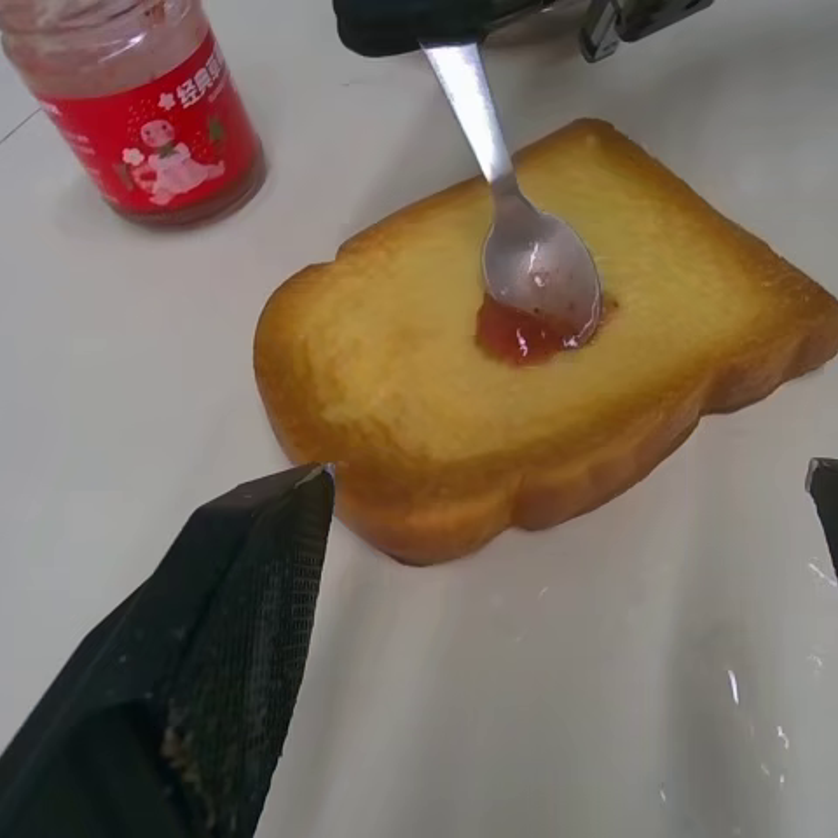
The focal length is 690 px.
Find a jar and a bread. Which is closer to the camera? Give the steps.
Jar: pixel (126, 74), depth ≈ 19.4 cm
Bread: pixel (456, 446), depth ≈ 15.7 cm
Depths: 15.7 < 19.4
Closer: bread
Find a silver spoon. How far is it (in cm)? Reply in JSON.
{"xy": [538, 266], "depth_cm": 16.6}
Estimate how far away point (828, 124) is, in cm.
24.5
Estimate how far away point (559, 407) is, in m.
0.16
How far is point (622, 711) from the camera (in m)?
0.14
